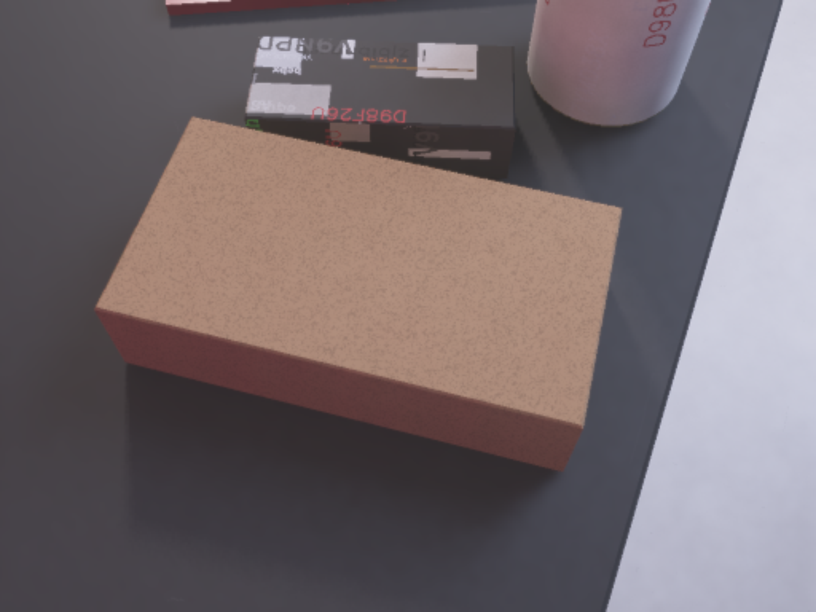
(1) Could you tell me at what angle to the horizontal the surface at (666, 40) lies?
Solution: 90 degrees
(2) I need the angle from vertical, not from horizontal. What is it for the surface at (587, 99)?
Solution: 0 degrees
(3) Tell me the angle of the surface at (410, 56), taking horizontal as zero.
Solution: 0 degrees
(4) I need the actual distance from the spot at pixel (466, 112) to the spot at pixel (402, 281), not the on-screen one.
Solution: 8.5 cm
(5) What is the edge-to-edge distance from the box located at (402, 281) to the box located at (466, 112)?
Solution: 1.1 cm
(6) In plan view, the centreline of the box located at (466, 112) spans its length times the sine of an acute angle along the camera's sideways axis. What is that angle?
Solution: 88 degrees
